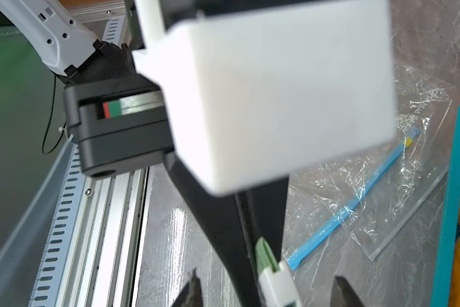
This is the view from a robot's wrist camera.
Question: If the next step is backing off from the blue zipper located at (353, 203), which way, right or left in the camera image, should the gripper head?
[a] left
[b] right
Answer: [a]

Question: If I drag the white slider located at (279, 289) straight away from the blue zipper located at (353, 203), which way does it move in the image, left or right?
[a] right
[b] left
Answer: [b]

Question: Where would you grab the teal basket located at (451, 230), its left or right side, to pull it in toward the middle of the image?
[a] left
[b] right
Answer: [a]

